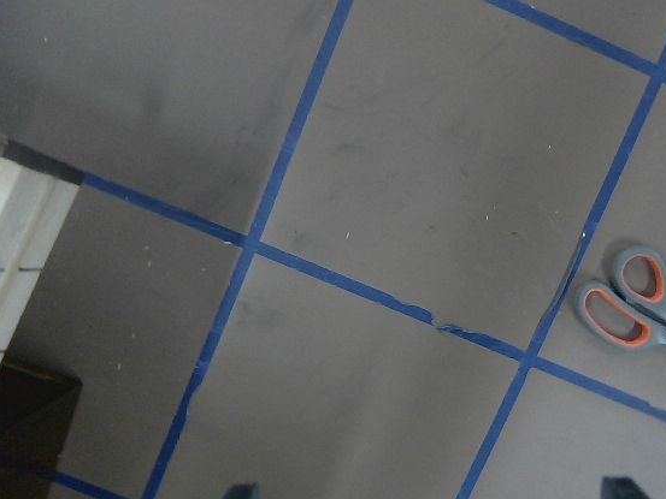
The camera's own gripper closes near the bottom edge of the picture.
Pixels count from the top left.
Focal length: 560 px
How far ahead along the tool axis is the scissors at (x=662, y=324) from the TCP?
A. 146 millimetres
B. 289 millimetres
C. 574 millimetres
B.
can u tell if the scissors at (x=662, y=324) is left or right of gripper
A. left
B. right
B.
